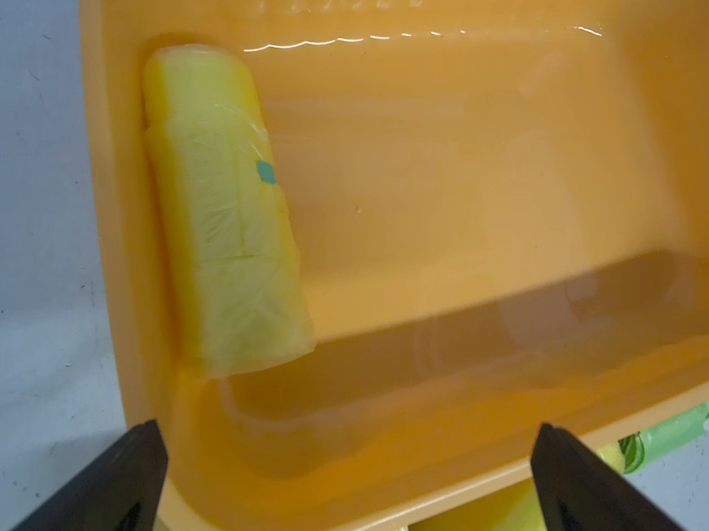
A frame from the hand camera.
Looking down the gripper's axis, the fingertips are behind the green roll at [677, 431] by 6.6 cm.
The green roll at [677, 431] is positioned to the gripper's right.
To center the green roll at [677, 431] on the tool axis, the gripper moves 16.2 cm to the right and 8.1 cm down.
